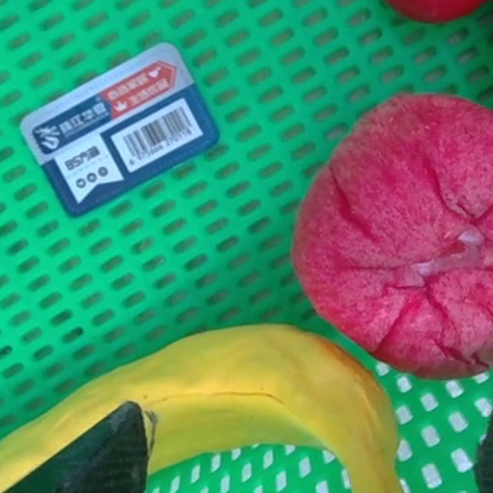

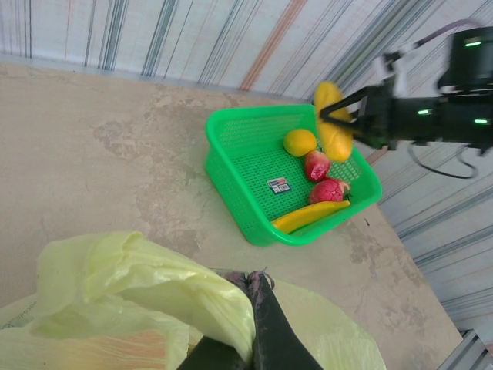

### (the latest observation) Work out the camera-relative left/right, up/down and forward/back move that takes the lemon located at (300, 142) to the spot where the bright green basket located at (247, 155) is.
Left 119 millimeters / down 35 millimeters / back 38 millimeters

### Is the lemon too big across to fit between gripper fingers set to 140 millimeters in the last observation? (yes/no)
No

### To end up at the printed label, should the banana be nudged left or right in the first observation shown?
Left

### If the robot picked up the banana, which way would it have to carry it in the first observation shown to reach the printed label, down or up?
Up

